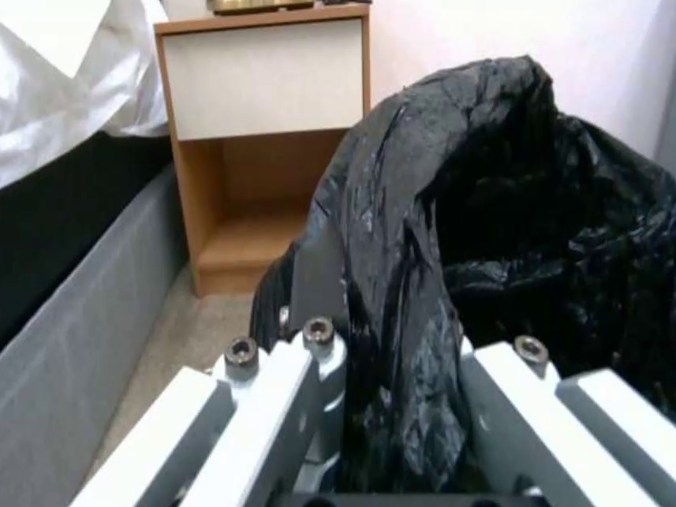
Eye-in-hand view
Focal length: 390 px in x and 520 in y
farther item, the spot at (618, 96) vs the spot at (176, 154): the spot at (618, 96)
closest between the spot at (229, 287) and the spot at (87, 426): the spot at (87, 426)
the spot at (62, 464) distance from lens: 49.5 centimeters
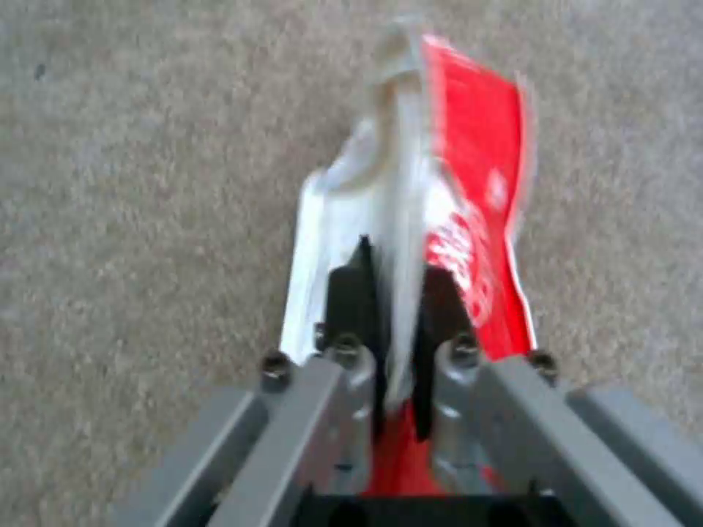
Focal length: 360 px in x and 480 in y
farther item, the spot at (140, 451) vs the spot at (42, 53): the spot at (42, 53)
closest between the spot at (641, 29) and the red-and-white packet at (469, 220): the red-and-white packet at (469, 220)
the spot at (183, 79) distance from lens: 15.9 centimeters
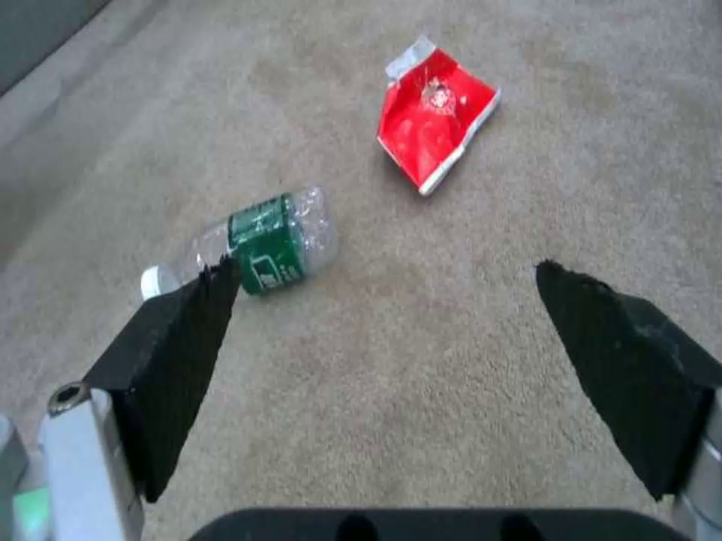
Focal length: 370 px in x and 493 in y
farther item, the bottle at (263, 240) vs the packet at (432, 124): the packet
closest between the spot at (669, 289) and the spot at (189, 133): the spot at (669, 289)
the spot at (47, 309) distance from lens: 38.6 centimeters
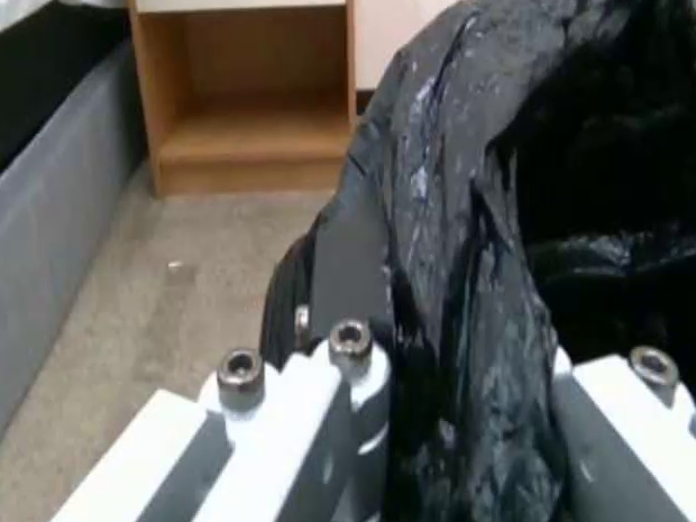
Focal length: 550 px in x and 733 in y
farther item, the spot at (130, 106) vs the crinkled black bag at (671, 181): the spot at (130, 106)
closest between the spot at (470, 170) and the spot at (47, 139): the spot at (470, 170)
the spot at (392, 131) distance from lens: 12.2 centimeters
